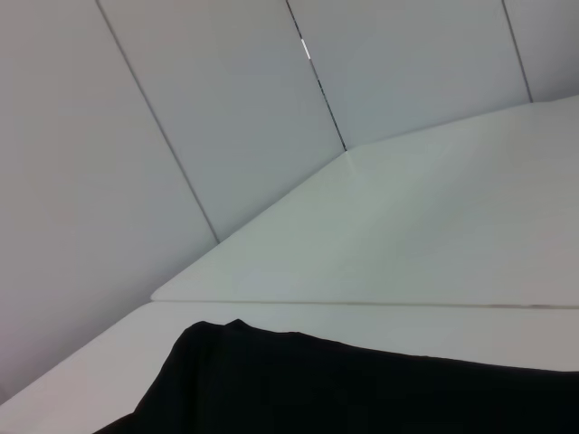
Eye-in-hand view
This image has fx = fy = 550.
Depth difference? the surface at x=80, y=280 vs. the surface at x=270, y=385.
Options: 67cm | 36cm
36cm
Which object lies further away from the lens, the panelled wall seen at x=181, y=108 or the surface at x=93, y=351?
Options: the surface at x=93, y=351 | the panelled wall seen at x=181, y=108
the panelled wall seen at x=181, y=108
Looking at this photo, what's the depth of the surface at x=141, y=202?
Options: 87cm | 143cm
87cm
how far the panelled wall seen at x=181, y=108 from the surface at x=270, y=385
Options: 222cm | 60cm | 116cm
60cm
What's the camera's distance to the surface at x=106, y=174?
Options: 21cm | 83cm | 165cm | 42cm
83cm
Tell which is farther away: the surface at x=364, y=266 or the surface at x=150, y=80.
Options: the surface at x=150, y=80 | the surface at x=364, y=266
the surface at x=150, y=80
